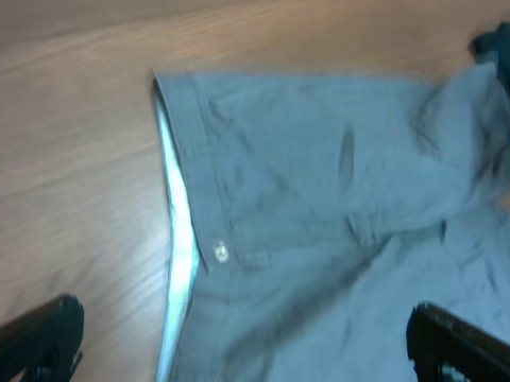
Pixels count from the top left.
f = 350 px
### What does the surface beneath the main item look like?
It is a brown surface with a wood-grain appearance.

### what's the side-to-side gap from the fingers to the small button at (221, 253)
It comes to 0.028 m left.

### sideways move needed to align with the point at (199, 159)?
Something like 0.055 m left.

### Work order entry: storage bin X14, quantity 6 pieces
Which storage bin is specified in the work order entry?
Storage bin X14

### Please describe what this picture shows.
The picture shows a wrinkled blue-grey piece of fabric with a small, light-coloured button lying on a brown wood-grain surface, with two dark gripper fingers at the lower corners.

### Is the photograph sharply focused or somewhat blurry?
The photograph is somewhat blurry.

